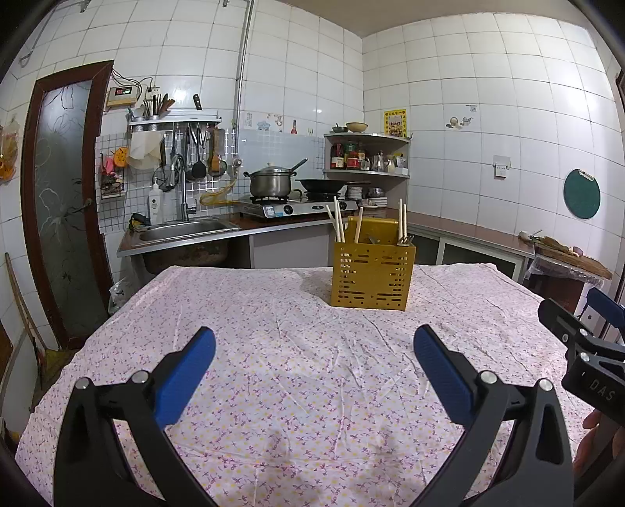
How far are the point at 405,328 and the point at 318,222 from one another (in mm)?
1002

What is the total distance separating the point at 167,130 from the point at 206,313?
1272 mm

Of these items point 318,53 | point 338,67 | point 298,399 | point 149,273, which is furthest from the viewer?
point 338,67

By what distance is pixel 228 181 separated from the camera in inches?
59.29

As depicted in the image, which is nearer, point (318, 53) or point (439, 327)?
point (439, 327)

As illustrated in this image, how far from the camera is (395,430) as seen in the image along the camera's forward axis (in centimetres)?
19.7

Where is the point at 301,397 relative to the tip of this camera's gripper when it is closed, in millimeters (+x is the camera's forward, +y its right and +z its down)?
(121, -13, 133)

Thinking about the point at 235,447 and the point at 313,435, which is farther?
the point at 313,435

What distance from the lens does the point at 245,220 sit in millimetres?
1283

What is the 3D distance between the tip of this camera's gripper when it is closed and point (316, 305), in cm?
33.6

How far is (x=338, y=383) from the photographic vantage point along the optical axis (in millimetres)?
276

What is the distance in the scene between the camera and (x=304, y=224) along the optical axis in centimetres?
127.1

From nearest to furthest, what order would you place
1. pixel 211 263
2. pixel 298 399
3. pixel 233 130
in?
pixel 298 399, pixel 211 263, pixel 233 130

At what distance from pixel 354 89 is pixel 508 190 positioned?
5.623 feet

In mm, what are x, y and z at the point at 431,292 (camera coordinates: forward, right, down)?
(520, 280, 86)

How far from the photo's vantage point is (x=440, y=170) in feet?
5.541

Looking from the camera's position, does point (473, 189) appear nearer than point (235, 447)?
No

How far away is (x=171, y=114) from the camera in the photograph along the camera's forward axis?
43.19 inches

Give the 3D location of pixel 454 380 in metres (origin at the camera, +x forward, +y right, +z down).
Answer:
(0.063, 0.048, 0.042)

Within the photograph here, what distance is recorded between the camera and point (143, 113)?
0.950 m

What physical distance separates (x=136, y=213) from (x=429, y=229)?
1.787 meters

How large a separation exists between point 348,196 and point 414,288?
169.7 cm

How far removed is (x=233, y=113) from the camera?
1.377 m

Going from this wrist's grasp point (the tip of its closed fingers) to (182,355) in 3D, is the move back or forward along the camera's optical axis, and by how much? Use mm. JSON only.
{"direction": "back", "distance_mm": 55}

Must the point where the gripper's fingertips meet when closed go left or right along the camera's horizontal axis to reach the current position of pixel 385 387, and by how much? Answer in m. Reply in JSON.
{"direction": "right", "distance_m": 0.092}

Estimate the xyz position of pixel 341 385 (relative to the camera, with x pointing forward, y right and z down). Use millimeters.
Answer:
(271, 36, 163)

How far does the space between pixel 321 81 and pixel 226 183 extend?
1266 mm
